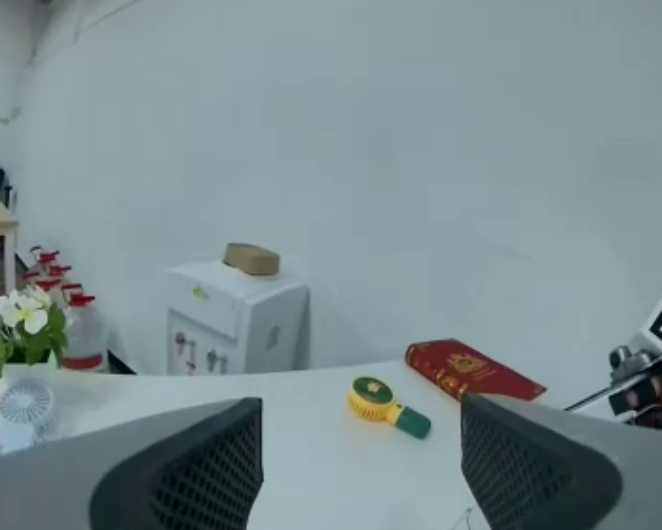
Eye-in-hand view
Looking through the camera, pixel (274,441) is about 35.8 centimeters away.
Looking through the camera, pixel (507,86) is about 62.7 centimeters away.
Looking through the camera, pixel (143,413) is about 34.7 centimeters away.
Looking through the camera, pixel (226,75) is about 99.8 centimeters away.
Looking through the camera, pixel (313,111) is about 85.9 centimeters away.
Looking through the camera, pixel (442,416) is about 45.5 centimeters away.
